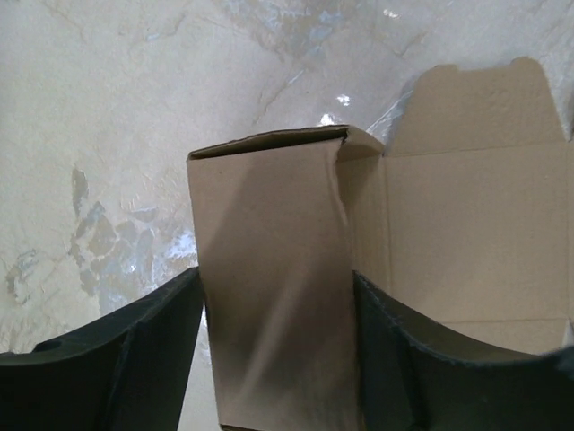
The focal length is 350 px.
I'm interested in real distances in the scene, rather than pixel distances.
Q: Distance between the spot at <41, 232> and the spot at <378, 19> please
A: 0.275 m
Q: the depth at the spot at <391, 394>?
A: 0.083 m
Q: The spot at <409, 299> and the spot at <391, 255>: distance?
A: 0.030 m
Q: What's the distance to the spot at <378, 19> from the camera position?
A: 0.201 m
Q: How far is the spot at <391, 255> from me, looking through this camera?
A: 0.216 m
